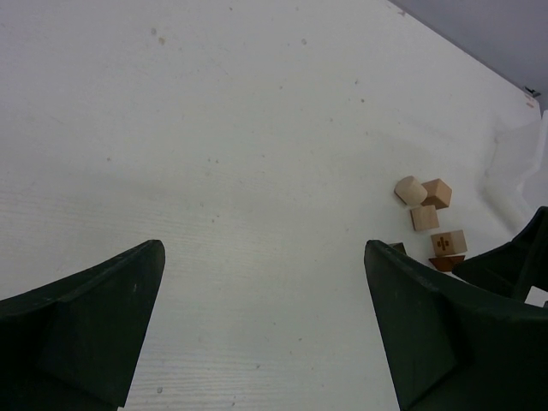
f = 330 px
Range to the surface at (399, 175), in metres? About 0.451 m
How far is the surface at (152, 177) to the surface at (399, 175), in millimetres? About 317 mm
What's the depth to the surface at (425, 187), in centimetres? About 45.9 cm
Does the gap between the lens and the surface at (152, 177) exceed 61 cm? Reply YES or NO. NO
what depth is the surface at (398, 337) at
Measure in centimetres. About 10.7 cm
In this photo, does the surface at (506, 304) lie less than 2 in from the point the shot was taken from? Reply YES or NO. NO
